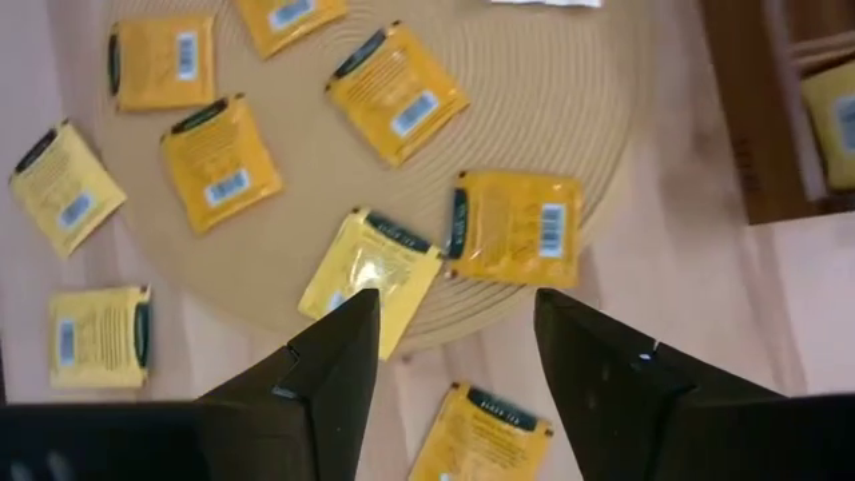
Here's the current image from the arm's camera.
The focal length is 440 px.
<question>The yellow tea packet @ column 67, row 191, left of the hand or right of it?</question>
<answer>Left.</answer>
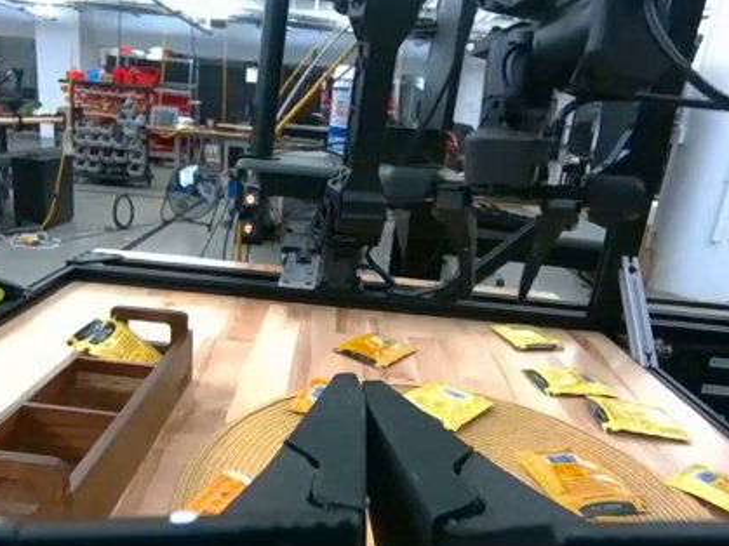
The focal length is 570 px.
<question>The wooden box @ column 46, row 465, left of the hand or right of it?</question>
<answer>Left.</answer>
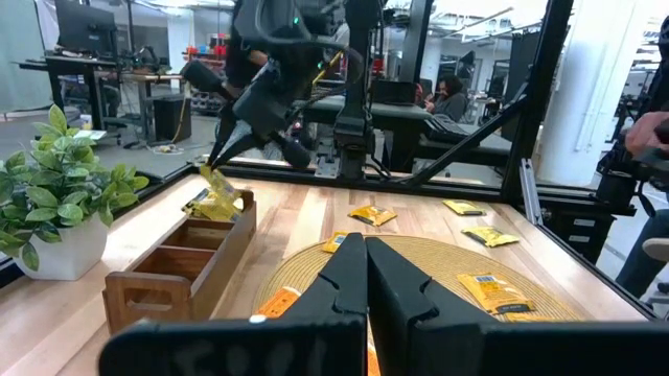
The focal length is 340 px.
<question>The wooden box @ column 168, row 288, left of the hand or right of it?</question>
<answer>Left.</answer>
